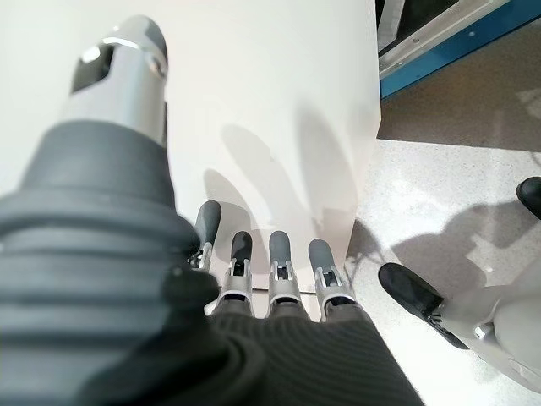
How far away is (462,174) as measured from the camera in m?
0.552

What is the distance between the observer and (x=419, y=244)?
0.534m

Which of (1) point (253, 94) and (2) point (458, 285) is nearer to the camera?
(1) point (253, 94)

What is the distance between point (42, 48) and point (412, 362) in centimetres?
62.8

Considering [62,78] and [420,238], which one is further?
[420,238]

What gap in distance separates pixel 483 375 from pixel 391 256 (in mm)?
220

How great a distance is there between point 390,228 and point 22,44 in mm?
607

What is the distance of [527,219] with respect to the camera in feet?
1.626

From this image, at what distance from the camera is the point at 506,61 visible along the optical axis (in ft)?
1.963

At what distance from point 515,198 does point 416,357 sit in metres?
0.345

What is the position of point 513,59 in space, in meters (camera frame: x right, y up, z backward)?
(0.567, 0.275, -0.595)

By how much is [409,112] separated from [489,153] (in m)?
0.173

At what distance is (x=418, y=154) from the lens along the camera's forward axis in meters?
0.592

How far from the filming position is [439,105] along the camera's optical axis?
0.612 m

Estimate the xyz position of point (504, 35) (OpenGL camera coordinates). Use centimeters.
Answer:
(33.3, 20.0, -36.2)

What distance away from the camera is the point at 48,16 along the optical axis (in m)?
0.084

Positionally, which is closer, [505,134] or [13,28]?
[13,28]

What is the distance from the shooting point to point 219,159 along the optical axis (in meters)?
0.154

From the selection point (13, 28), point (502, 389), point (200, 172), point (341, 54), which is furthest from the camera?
point (502, 389)

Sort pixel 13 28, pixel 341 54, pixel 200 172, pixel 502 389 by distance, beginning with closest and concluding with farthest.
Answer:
pixel 13 28 → pixel 200 172 → pixel 341 54 → pixel 502 389

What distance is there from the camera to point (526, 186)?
1.608ft

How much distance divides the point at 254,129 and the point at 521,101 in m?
0.685

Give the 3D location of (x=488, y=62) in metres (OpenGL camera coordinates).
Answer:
(0.524, 0.276, -0.611)
